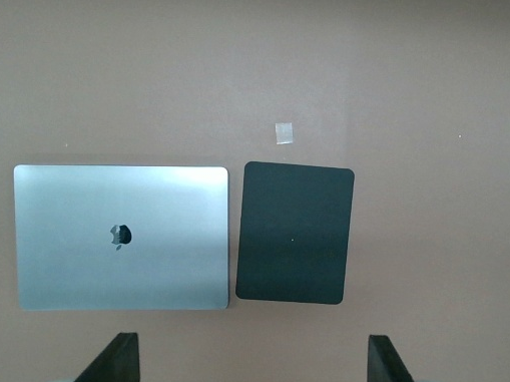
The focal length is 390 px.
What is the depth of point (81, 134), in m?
0.553
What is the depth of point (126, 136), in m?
0.556
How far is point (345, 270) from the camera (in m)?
0.588
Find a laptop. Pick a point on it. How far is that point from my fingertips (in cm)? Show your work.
Where the fingertips would meet: pixel (254, 343), depth: about 16.4 cm
Laptop: pixel (113, 237), depth: about 55.7 cm
Forward = object depth - fingertip depth = 55.7 - 16.4 = 39.3 cm
Right of the fingertips: about -22.7 cm
Down from the fingertips: about -0.4 cm
Distance = sqrt(forward^2 + right^2 + down^2) = sqrt(39.3^2 + (-22.7)^2 + (-0.4)^2) = 45.4 cm
